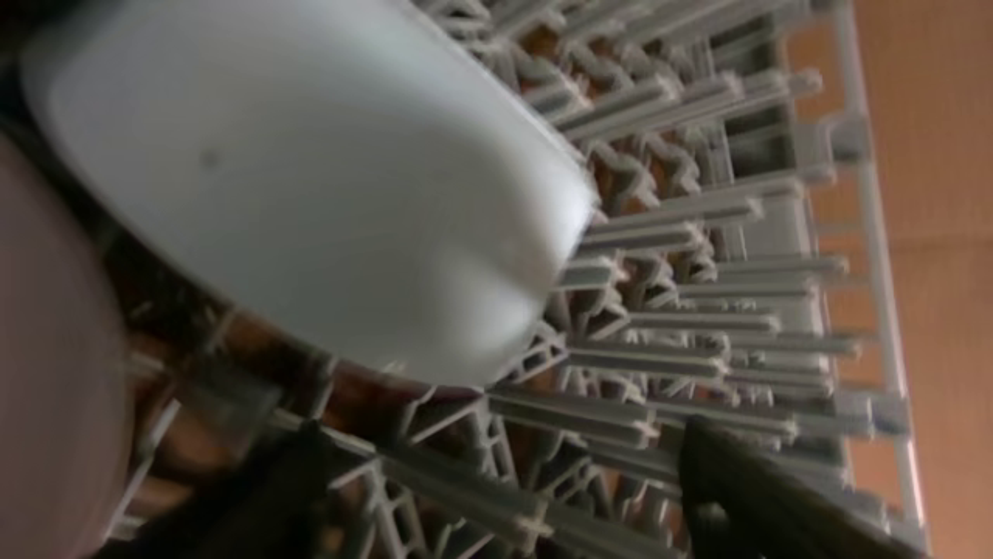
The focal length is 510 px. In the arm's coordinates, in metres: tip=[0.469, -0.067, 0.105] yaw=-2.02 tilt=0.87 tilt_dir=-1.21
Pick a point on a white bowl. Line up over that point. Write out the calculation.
White bowl: pixel (312, 173)
Going straight down, the gripper lands at: (313, 415)
Offset right in the image ≈ -0.037 m
Offset up in the image ≈ 0.049 m
Image right, in the arm's axes = (cos(yaw), sin(yaw)) = (cos(-2.02), sin(-2.02)) = (-0.434, -0.901)
Image up, in the arm's axes = (-sin(yaw), cos(yaw)) = (0.901, -0.434)
Move = offset right × image right + offset up × image up = -0.037 × (-0.434, -0.901) + 0.049 × (0.901, -0.434) = (0.060, 0.012) m
Target = tip + move = (0.469, -0.067) + (0.060, 0.012) = (0.529, -0.055) m
Distance to move = √(0.060² + 0.012²) = 0.061 m
Lined up already (within 0.02 m)? 0.061 ≥ 0.02, so no
